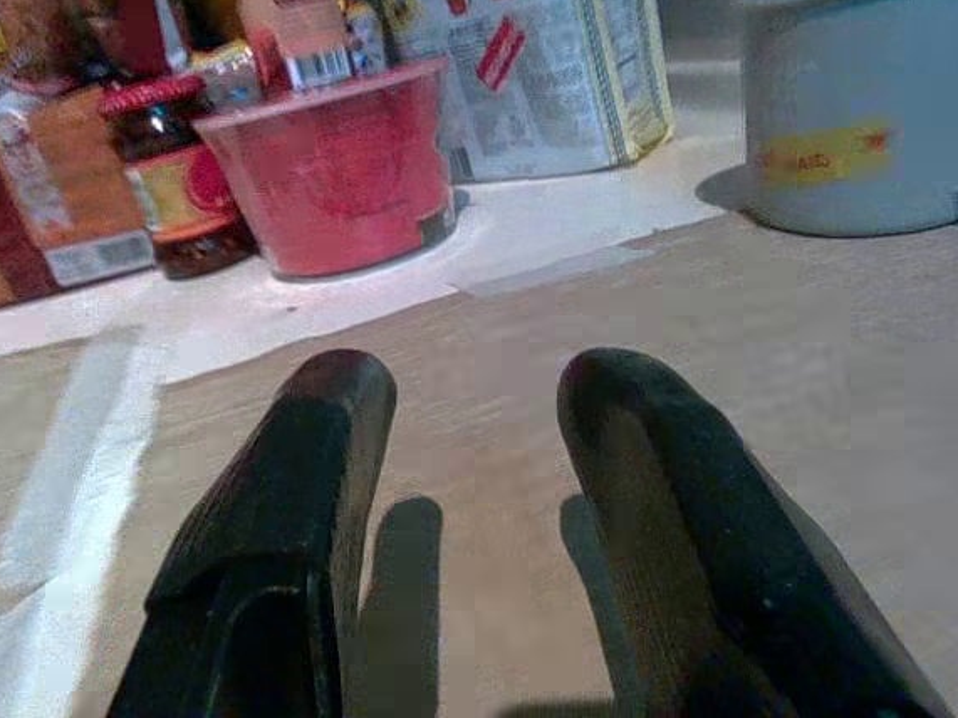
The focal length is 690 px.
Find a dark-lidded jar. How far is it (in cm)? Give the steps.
Pixel: (195, 223)
Endpoints: (147, 83), (207, 272)
Apparent size = sqrt((207 - 147)^2 + (272 - 83)^2) = 198 px
Real size: about 10.6 cm
Distance = focal length * real size / apparent size = 690 * 10.6 / 198 = 36.9 cm
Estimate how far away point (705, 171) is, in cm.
34.0
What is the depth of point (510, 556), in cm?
13.4
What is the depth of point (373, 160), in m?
0.307
